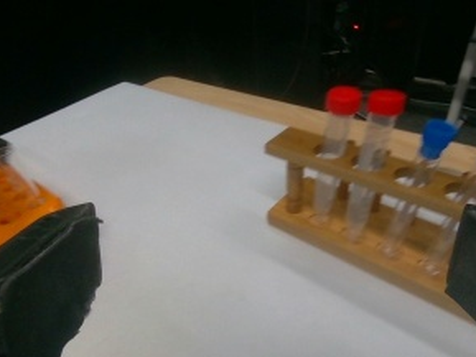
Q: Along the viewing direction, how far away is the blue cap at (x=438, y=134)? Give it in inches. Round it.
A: It's roughly 8 in from the lens.
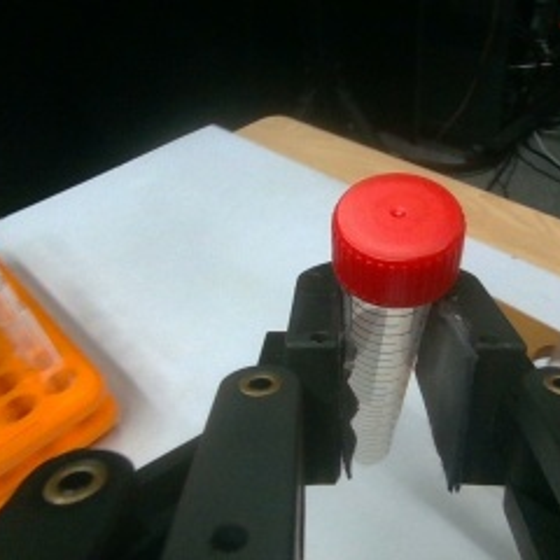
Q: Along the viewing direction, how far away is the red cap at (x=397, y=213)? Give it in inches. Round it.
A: It's roughly 3 in from the lens.
